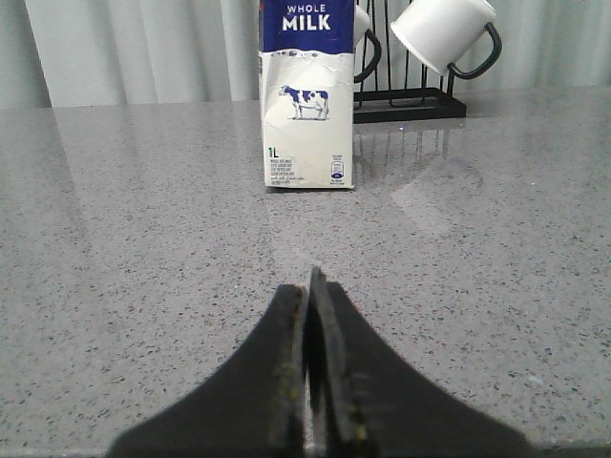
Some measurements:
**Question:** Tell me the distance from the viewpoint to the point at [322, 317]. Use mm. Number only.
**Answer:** 99

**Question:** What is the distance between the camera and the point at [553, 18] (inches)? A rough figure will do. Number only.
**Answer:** 29

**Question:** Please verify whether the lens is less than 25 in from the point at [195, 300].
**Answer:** yep

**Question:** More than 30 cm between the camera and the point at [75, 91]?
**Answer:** yep

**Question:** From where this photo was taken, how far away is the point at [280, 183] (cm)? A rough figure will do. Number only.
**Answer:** 39

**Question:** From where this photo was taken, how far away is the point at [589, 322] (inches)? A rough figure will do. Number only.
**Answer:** 9

